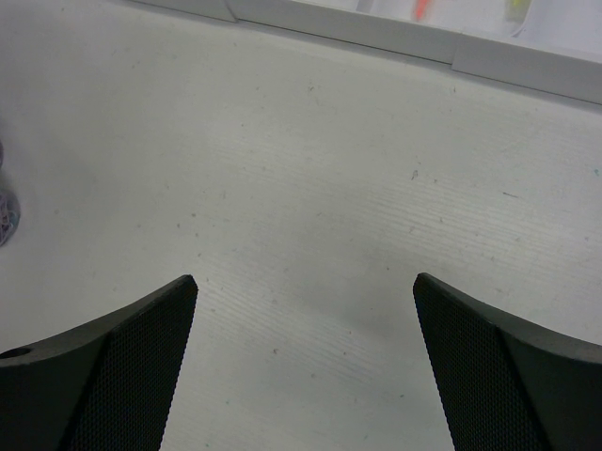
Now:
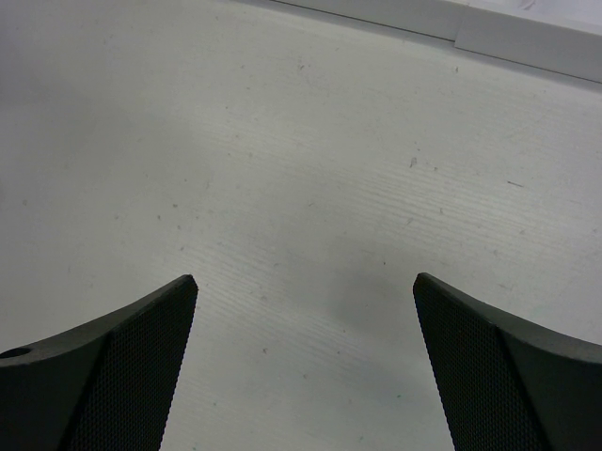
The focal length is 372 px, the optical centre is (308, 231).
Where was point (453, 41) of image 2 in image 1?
[451, 65]
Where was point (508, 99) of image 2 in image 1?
[502, 116]
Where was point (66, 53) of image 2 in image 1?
[98, 77]
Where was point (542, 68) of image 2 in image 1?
[533, 88]
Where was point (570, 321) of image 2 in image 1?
[565, 325]
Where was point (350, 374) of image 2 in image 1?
[355, 374]
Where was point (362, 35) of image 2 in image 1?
[367, 59]
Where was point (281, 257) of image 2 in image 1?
[291, 263]
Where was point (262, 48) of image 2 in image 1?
[276, 71]
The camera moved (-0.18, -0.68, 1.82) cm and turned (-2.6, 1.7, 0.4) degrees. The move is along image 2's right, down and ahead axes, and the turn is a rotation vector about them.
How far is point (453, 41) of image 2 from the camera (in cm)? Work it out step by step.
Match in image 1: (451, 65)
Lens distortion: small
Corrected for the turn = (451, 65) rotated by (2.6, -1.7, -0.4) degrees = (440, 45)
Disparity in x = 440 - 453 = -13 px
Pixels from centre = 440 - 308 = 132 px
Depth = (focal length · move right - pixels from centre · move ahead) / disparity = (372 · (-0.18) - 132 · 1.82) / (-13) = (-66.96 - 240.24) / (-13) = -307.2 / (-13) = 23.6 cm
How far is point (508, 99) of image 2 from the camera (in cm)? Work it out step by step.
Match in image 1: (502, 116)
Lens distortion: small
Corrected for the turn = (502, 116) rotated by (2.6, -1.7, -0.4) degrees = (490, 98)
Disparity in x = 490 - 508 = -18 px
Pixels from centre = 490 - 308 = 182 px
Depth = (focal length · move right - pixels from centre · move ahead) / disparity = (372 · (-0.18) - 182 · 1.82) / (-18) = (-66.96 - 331.24) / (-18) = -398.2 / (-18) = 22.1 cm
